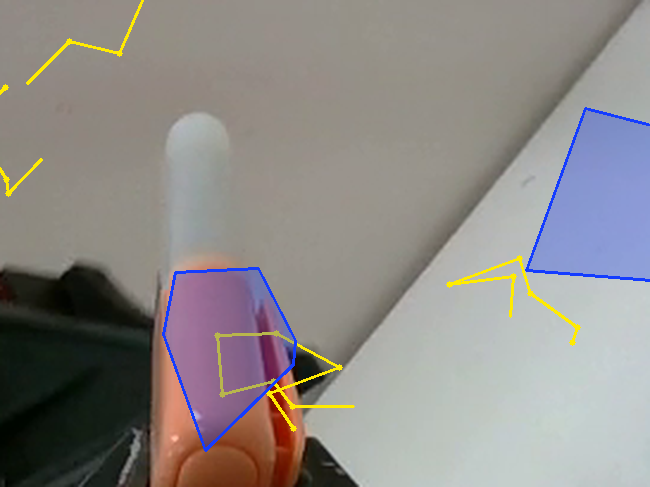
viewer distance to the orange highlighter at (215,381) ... 127 millimetres
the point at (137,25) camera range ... 701 millimetres
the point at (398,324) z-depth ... 781 millimetres
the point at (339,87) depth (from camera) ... 773 millimetres
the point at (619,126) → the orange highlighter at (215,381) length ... 670 millimetres
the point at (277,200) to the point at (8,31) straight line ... 243 millimetres
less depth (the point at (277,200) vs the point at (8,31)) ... the point at (8,31)
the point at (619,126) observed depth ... 745 millimetres
